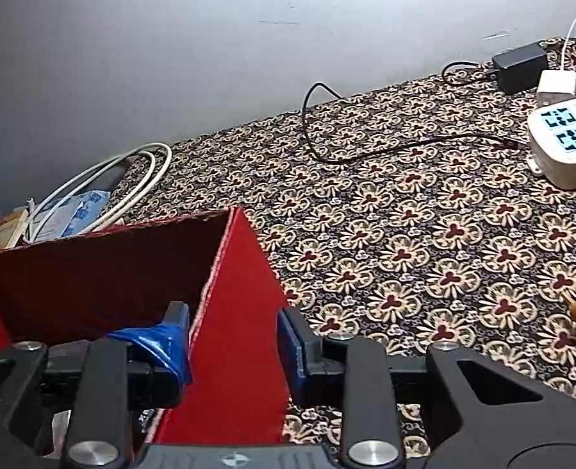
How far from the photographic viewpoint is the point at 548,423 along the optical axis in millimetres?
62

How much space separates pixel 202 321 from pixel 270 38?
0.49 metres

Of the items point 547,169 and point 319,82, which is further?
point 319,82

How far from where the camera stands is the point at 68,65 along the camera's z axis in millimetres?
665

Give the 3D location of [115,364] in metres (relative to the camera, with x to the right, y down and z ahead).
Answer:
(-0.031, 0.025, 0.082)

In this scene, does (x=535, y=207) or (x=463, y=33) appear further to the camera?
(x=463, y=33)

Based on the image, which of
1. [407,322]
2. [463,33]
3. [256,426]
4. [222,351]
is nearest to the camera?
[222,351]

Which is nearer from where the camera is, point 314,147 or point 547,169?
point 547,169

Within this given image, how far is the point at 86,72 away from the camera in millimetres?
669

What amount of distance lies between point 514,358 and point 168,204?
0.44 m

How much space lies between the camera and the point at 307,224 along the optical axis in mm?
463

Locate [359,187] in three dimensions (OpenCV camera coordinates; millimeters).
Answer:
(71, -46, 471)

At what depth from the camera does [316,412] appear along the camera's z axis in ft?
1.01

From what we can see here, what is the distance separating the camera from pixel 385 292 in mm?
365

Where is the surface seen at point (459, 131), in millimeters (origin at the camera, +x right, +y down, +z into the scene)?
(185, -106, 482)

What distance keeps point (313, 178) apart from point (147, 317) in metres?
0.24

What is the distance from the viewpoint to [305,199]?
493 millimetres

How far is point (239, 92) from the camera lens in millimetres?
662

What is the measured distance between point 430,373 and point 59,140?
81.4 centimetres

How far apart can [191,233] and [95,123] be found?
0.52 m

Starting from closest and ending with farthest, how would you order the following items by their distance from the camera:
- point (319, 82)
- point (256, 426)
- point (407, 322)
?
point (256, 426) → point (407, 322) → point (319, 82)

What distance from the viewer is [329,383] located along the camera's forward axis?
3.81 inches

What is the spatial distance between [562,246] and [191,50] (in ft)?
1.75
